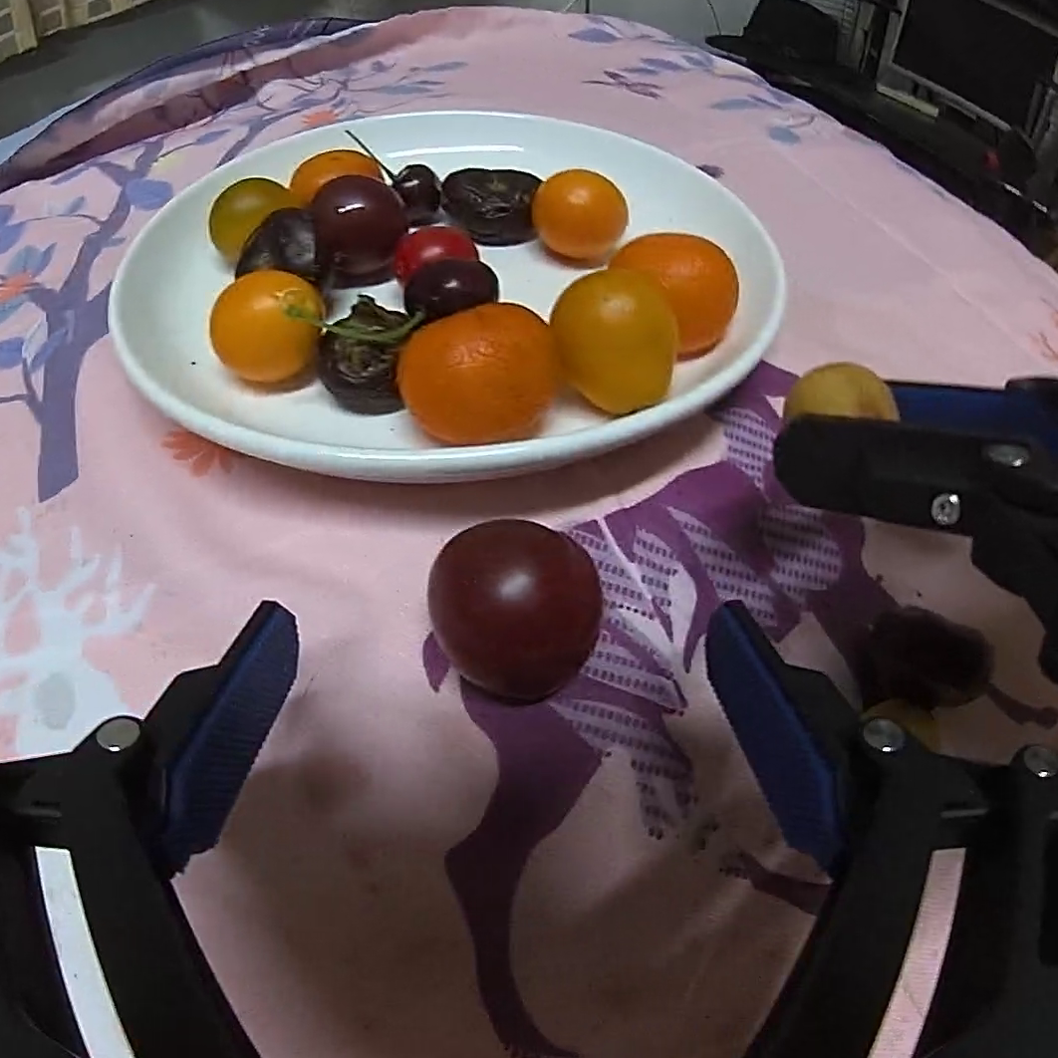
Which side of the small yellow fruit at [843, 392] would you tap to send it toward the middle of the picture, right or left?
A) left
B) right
B) right
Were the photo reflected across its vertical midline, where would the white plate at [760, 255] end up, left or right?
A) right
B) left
B) left
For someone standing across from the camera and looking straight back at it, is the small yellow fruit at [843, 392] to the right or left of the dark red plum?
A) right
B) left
B) left
